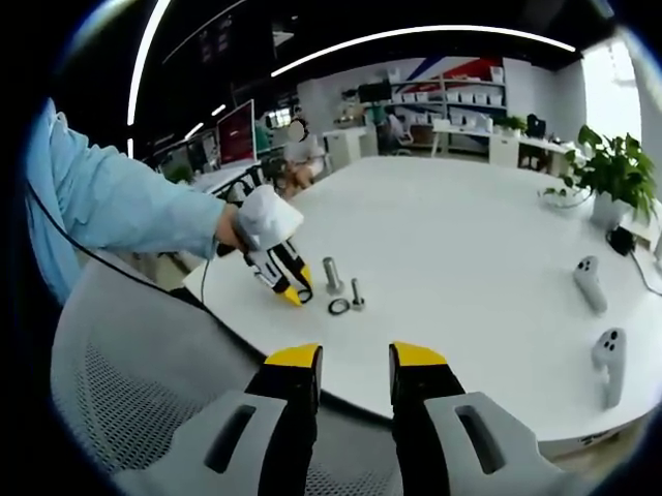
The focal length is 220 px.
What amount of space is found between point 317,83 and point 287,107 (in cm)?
106.6

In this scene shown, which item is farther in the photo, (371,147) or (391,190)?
(371,147)

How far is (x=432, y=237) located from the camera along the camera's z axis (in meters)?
0.464

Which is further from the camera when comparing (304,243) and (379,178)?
(379,178)

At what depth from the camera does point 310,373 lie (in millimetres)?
78

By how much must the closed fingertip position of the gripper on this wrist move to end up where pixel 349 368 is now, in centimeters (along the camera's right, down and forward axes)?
(-0.8, 10.1, 12.9)

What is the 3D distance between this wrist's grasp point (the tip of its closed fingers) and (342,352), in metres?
0.175

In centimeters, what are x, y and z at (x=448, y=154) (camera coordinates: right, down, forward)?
(227.9, -211.4, 422.8)

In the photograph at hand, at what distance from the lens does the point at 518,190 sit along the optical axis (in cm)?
61.8

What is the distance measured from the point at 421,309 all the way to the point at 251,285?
1.110 ft

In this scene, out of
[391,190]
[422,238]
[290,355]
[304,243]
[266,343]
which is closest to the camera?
[290,355]

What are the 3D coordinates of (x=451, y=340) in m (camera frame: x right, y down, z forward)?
(0.143, 0.126, 0.257)

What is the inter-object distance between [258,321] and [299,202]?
1.759ft

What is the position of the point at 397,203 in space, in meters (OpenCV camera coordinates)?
(0.154, -0.137, 0.641)

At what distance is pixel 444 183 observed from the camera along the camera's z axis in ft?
2.406

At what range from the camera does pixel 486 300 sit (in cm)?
29.5

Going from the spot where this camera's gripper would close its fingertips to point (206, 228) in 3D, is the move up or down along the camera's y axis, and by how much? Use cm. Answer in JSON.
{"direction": "up", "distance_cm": 8.3}

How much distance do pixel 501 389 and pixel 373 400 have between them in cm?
16.1

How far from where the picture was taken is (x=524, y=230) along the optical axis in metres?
0.420

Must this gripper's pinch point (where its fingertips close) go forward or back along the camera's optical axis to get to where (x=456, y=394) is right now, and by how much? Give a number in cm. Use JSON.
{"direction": "back", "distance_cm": 7.0}

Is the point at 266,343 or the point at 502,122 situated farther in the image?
the point at 502,122

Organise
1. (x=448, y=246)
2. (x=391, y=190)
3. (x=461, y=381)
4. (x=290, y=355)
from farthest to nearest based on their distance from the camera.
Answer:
(x=391, y=190)
(x=448, y=246)
(x=461, y=381)
(x=290, y=355)

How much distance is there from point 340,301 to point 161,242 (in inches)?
11.91

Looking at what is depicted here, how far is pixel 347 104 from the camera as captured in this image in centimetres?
429.4

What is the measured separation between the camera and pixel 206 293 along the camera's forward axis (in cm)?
43.4

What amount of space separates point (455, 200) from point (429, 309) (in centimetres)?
42.6

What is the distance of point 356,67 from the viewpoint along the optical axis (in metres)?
4.064
